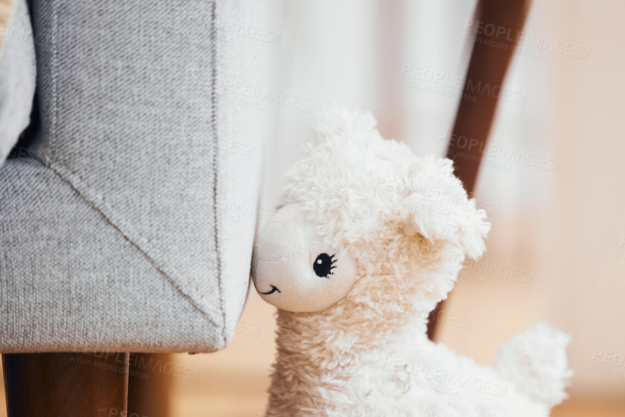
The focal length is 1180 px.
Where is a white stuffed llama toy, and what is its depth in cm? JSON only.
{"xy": [398, 397], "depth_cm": 61.8}
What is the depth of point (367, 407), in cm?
61.2
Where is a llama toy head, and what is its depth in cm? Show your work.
Location: (365, 226)
Opposite edges: (255, 245), (483, 211)
Span in the image = √((483 - 255)² + (245 - 211)²) = 231 px
Physical span ≈ 11.9 cm
Depth = focal length × physical span / span in the image = 1180 × 11.9 / 231 = 60.8 cm
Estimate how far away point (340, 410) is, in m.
0.614
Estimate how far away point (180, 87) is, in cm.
54.7
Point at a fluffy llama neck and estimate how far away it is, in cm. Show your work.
Location: (338, 340)
Opposite edges: (277, 353), (426, 319)
Span in the image = √((426 - 277)² + (353 - 319)²) = 153 px
Physical span ≈ 8.1 cm
Depth = focal length × physical span / span in the image = 1180 × 8.1 / 153 = 62.5 cm
